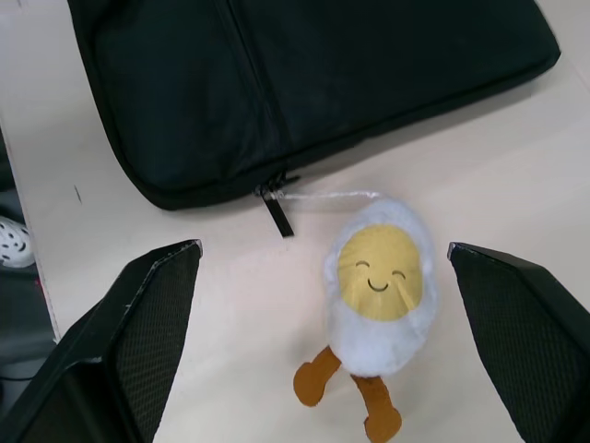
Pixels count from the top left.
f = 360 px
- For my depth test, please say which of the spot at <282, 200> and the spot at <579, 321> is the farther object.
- the spot at <282, 200>
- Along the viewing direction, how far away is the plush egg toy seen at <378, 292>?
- 163 millimeters
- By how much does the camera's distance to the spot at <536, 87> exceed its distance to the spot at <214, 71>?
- 51 millimeters
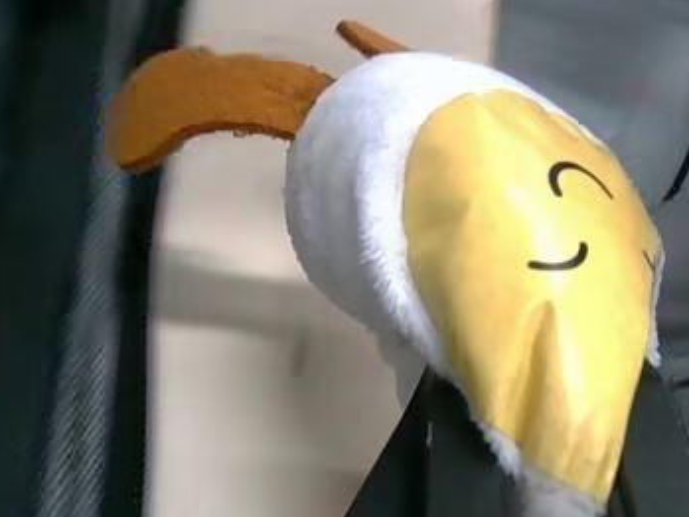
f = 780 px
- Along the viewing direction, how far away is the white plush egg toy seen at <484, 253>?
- 67 millimeters
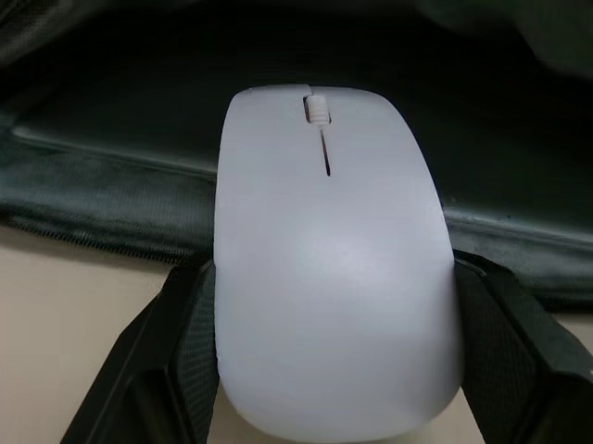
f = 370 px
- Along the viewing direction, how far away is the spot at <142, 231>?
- 129 millimeters
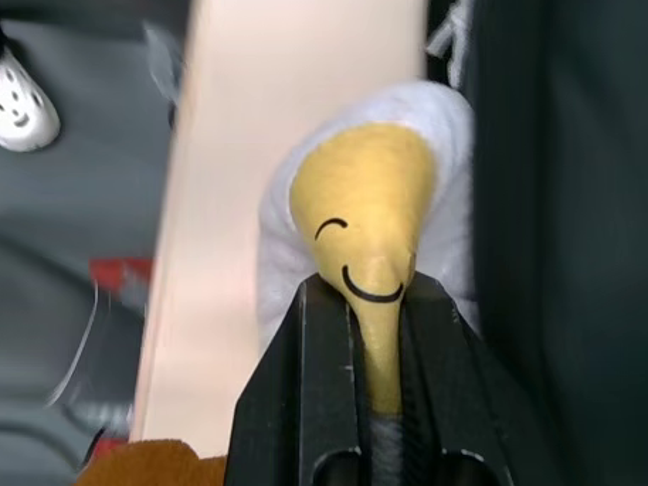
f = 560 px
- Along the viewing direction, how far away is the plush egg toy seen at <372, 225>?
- 80 millimeters
